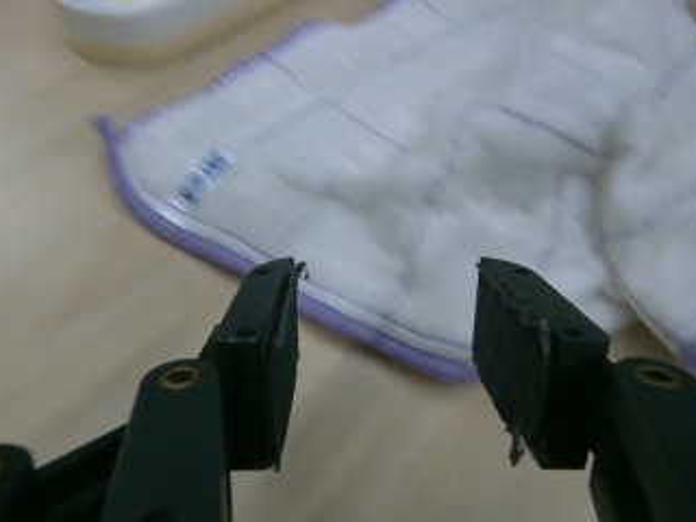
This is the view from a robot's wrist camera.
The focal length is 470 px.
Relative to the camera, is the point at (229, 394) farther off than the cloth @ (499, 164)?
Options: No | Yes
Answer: No
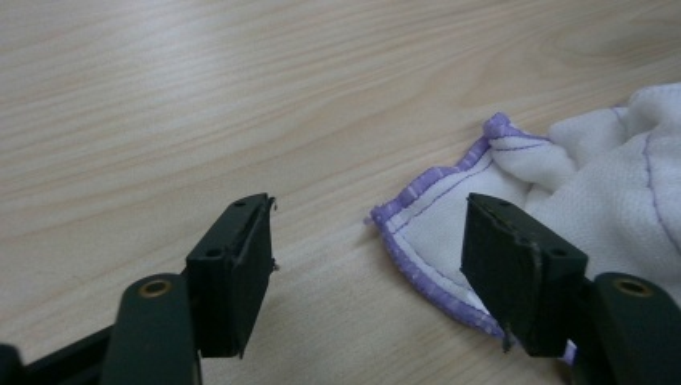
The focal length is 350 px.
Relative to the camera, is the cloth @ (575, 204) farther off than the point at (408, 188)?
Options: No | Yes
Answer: No
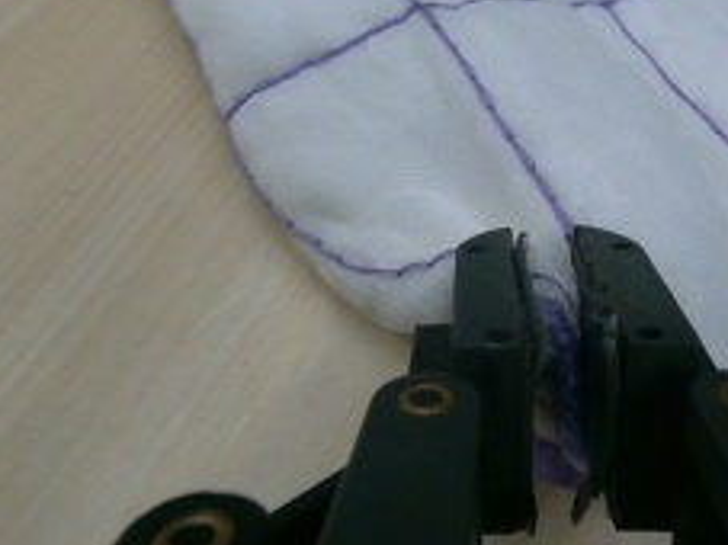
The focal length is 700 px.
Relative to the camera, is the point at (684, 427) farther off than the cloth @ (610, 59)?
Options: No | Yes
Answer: No
